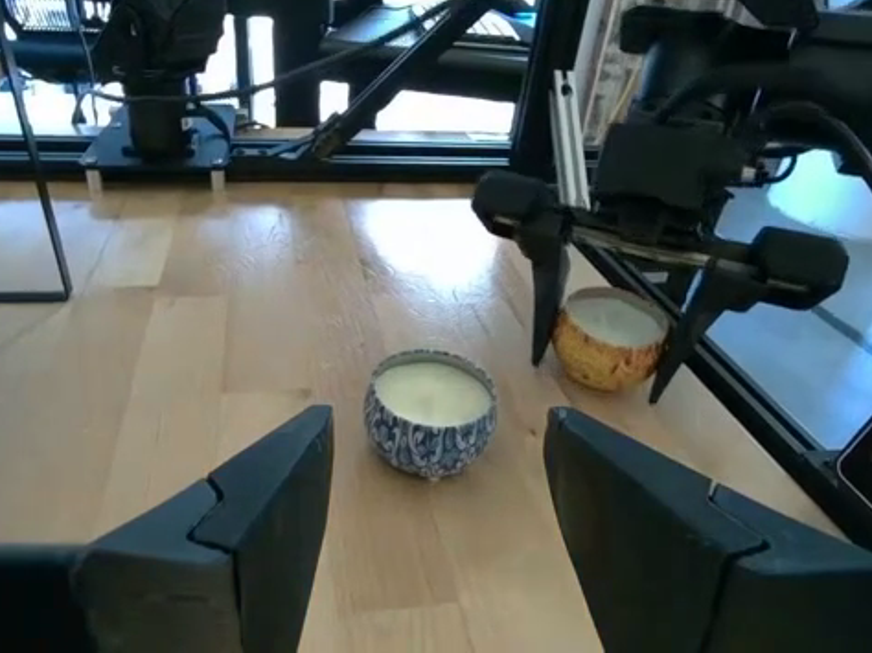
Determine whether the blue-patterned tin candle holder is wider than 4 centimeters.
yes
